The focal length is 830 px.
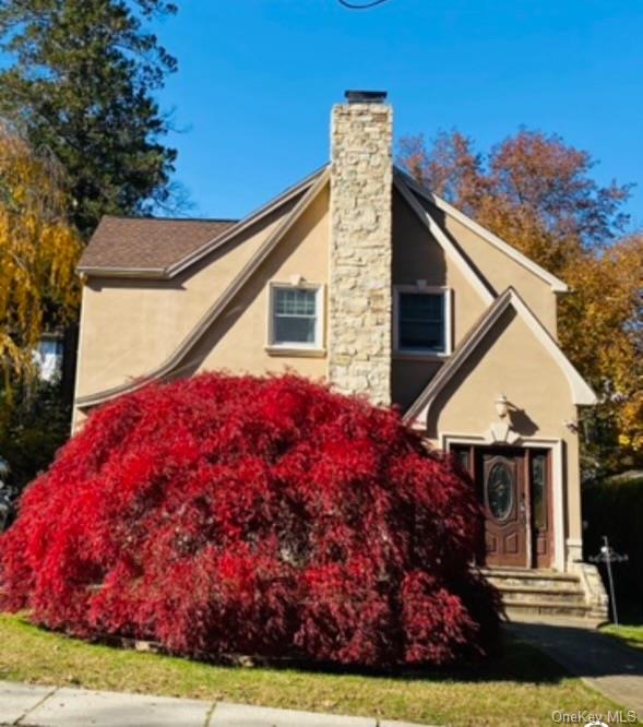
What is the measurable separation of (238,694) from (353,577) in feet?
4.85

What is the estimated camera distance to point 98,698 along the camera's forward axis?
620 centimetres

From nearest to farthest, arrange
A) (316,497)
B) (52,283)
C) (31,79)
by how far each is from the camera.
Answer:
(316,497) → (52,283) → (31,79)

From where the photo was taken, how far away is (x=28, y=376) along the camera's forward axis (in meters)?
17.9

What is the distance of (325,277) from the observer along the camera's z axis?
15984mm

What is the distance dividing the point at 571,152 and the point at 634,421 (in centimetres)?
1446

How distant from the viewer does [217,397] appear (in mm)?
8922

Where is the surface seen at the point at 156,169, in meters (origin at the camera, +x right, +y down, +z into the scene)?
(-5.44, -6.39, 27.50)

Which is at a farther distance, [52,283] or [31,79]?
[31,79]

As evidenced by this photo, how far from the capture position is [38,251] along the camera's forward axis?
18406 mm

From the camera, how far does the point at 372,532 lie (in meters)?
7.68

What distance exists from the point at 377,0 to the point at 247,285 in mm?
6553

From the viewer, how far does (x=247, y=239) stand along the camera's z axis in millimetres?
16391

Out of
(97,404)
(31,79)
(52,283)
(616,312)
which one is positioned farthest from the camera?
(31,79)

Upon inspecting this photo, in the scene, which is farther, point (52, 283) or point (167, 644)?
point (52, 283)

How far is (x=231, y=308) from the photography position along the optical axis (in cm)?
1548

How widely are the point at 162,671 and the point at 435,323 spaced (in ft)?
33.3

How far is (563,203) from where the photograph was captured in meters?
31.2

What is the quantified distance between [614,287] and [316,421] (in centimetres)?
1603

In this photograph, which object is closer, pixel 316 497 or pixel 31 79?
pixel 316 497

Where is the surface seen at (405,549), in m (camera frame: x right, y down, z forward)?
(0.78, 1.73, 7.77)

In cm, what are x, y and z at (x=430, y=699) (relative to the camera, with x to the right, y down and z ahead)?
(88, 272, 675)

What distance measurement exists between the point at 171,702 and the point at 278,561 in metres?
1.71
